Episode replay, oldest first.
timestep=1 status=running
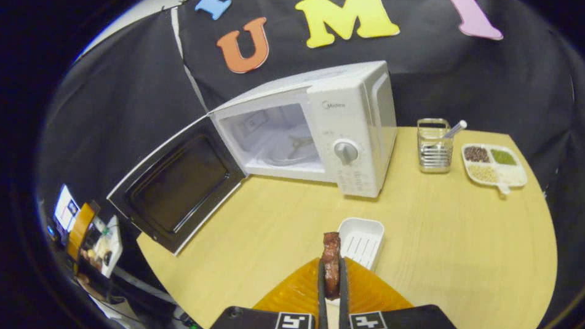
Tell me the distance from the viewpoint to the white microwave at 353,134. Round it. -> Approx. 0.29 metres
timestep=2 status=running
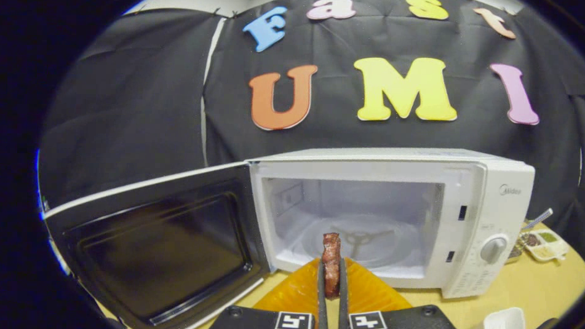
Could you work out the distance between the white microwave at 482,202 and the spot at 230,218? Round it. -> Approx. 0.36 metres
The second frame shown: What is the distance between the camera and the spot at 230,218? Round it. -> Approx. 0.30 metres
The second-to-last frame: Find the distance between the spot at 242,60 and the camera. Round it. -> Approx. 0.76 metres
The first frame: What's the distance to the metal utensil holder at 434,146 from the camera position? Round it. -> Approx. 0.38 metres
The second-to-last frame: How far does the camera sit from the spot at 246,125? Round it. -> Approx. 0.60 metres
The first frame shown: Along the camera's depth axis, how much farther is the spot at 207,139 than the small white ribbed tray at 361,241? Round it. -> Approx. 0.23 metres
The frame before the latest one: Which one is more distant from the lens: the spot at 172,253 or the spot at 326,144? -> The spot at 172,253
